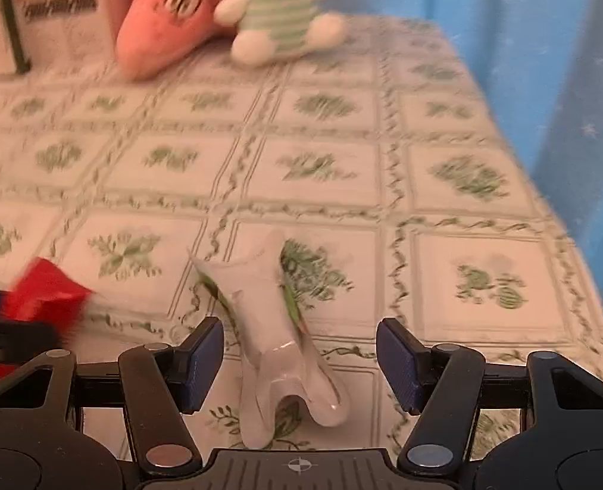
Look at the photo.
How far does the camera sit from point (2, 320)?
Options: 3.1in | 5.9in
5.9in
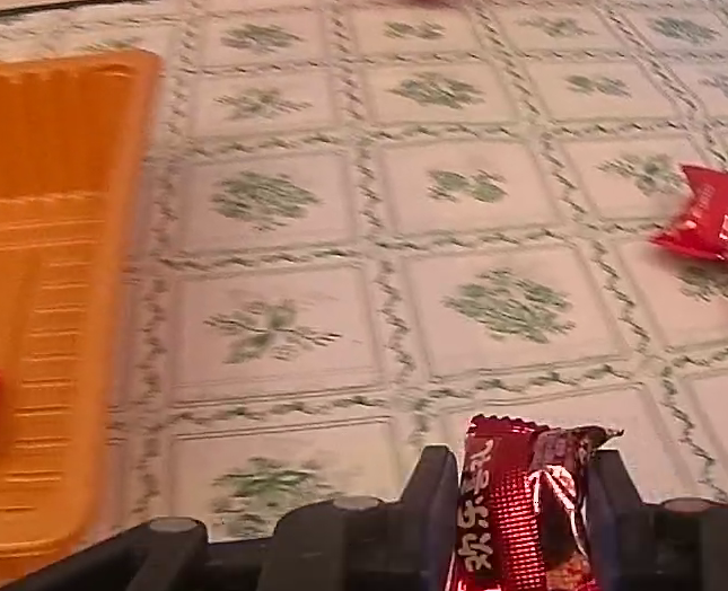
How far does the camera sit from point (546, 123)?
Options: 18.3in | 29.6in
18.3in
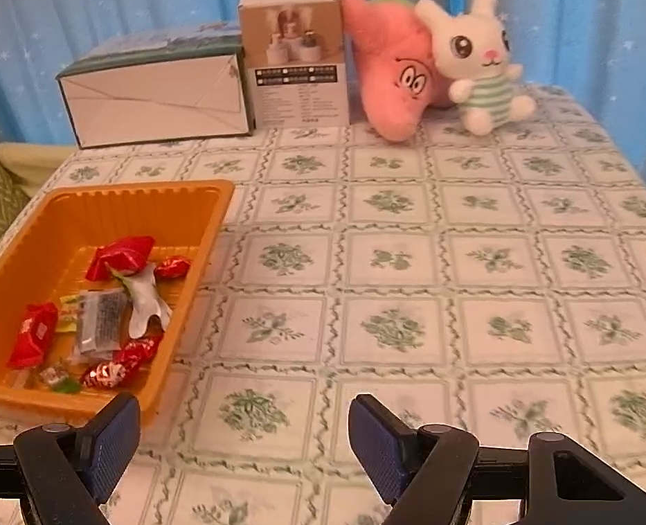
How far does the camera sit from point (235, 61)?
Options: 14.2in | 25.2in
25.2in
